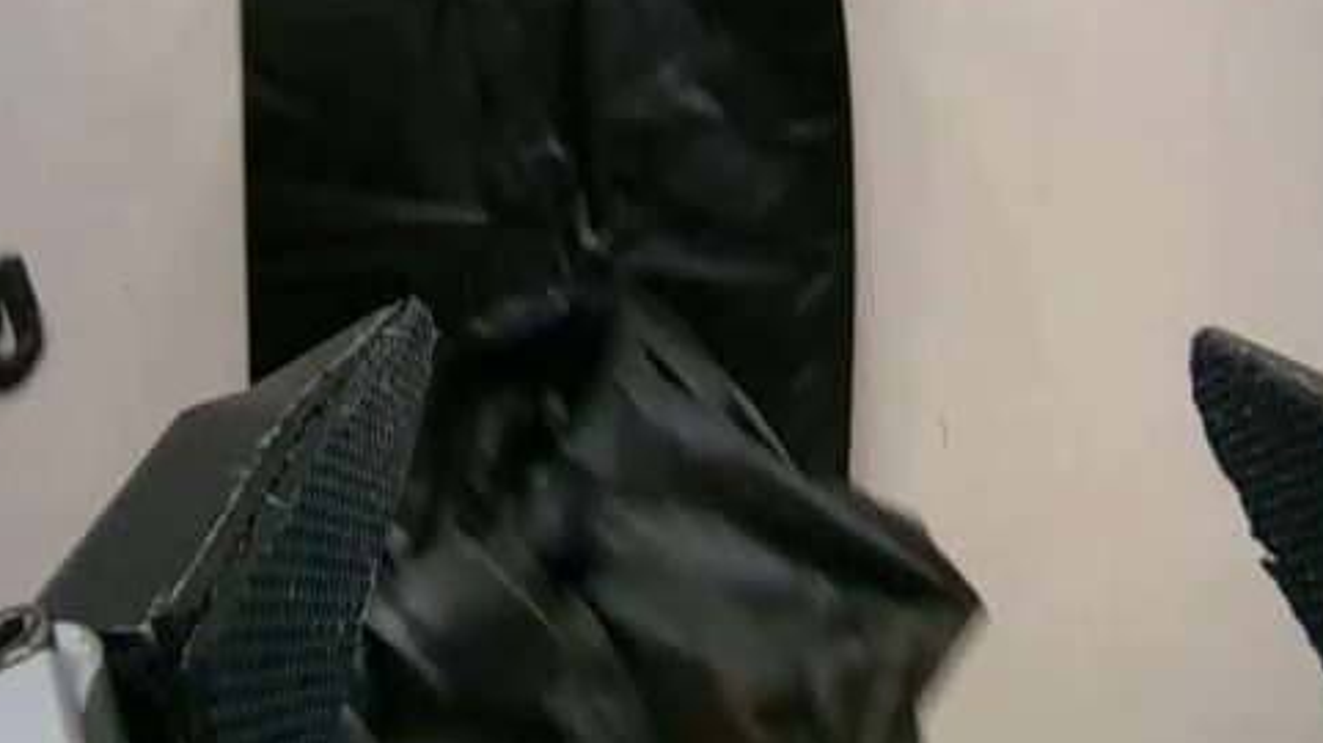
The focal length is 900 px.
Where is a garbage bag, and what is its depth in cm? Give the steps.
Location: (545, 53)
Opposite edges: (246, 64), (845, 64)
Size in the image = 845 - 246 = 599 px
Real size ≈ 29.0 cm
Distance = focal length * real size / size in the image = 900 * 29.0 / 599 = 43.6 cm
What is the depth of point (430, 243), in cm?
47.5
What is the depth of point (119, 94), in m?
0.539
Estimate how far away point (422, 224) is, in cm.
47.3
